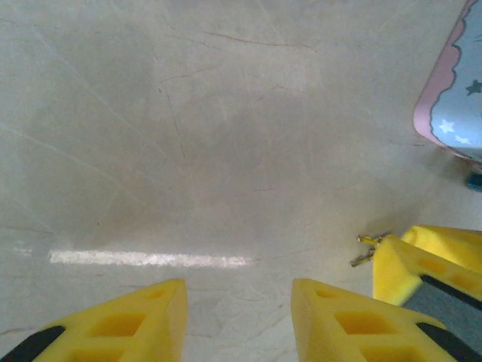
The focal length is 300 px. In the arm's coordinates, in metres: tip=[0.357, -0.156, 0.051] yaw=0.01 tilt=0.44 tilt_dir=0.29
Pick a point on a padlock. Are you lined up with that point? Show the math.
Padlock: pixel (475, 181)
Going straight down, the gripper lands at: (204, 242)
Error right in the image ≈ 0.170 m
Error up in the image ≈ 0.004 m
Image right, in the arm's axes = (cos(yaw), sin(yaw)) = (cos(0.01), sin(0.01)) = (1.000, 0.010)
Image up, in the arm's axes = (-sin(yaw), cos(yaw)) = (-0.010, 1.000)
Move = error right · image right + error up · image up = 0.170 · (1.000, 0.010) + 0.004 · (-0.010, 1.000) = (0.170, 0.006) m
Goal = tip + move = (0.357, -0.156) + (0.170, 0.006) = (0.527, -0.150) m
Distance to move = √(0.170² + 0.006²) = 0.170 m
Lined up (within 0.02 m)? 0.170 ≥ 0.02, so no
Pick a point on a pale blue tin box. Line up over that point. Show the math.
Pale blue tin box: pixel (459, 98)
Going straight down, the gripper lands at: (204, 242)
Error right in the image ≈ 0.109 m
Error up in the image ≈ 0.056 m
Image right, in the arm's axes = (cos(yaw), sin(yaw)) = (cos(0.01), sin(0.01)) = (1.000, 0.010)
Image up, in the arm's axes = (-sin(yaw), cos(yaw)) = (-0.010, 1.000)
Move = error right · image right + error up · image up = 0.109 · (1.000, 0.010) + 0.056 · (-0.010, 1.000) = (0.108, 0.057) m
Goal = tip + move = (0.357, -0.156) + (0.108, 0.057) = (0.465, -0.099) m
Distance to move = √(0.108² + 0.057²) = 0.122 m
Already lined up (within 0.02 m)? 0.122 ≥ 0.02, so no
